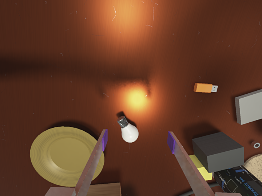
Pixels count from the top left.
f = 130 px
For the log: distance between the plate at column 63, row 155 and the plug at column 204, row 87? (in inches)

About 12.3 inches apart.

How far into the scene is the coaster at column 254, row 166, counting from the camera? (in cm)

It's 29.5 centimeters away.

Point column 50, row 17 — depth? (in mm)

Point column 50, row 17 sits about 199 millimeters away.

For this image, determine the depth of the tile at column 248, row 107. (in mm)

Estimated at 247 millimeters.

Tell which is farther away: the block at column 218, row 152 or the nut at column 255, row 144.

The nut is further away.

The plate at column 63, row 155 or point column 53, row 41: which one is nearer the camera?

point column 53, row 41

